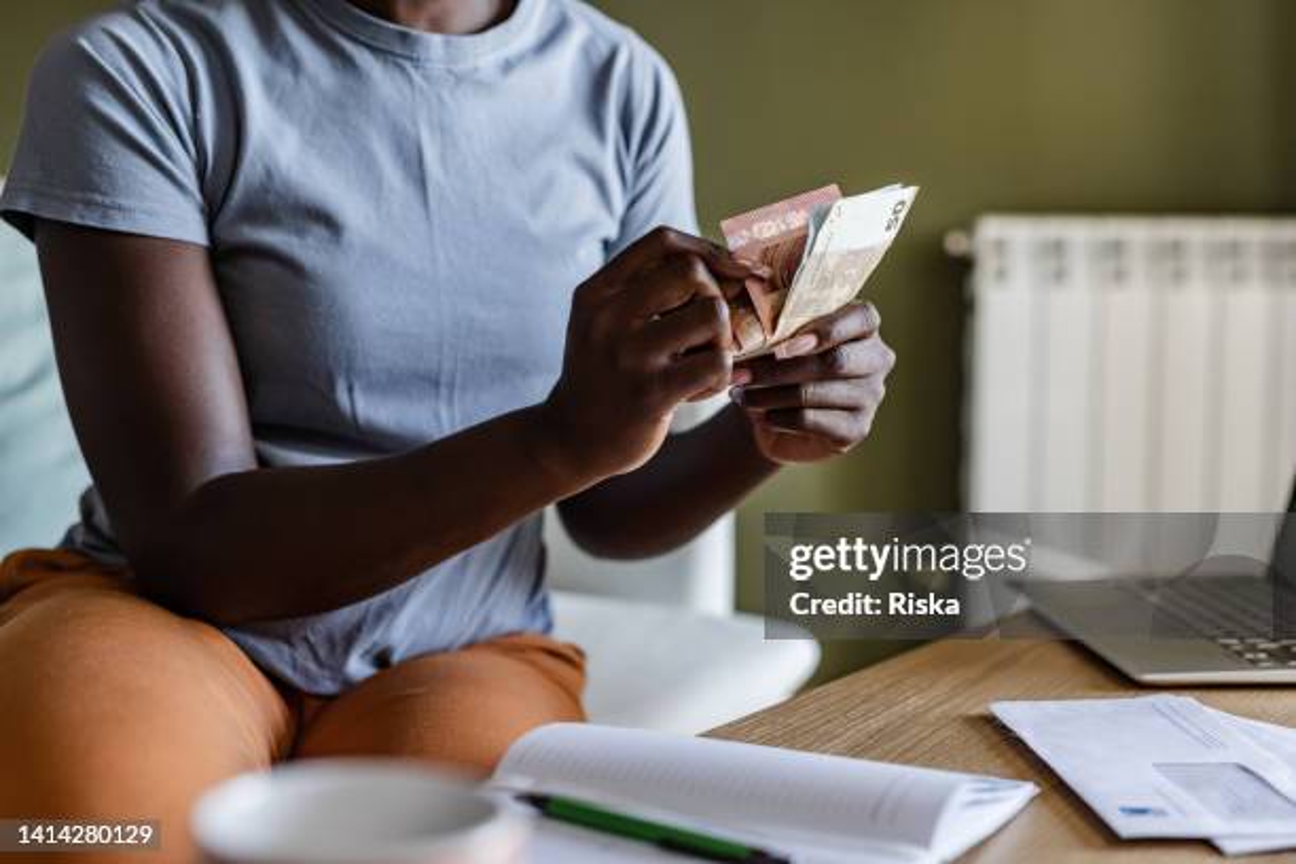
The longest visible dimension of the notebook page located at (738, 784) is 19.1 centimeters.
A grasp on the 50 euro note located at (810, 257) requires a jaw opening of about 6.4 centimeters.
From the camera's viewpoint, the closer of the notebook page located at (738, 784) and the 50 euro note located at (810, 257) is the notebook page.
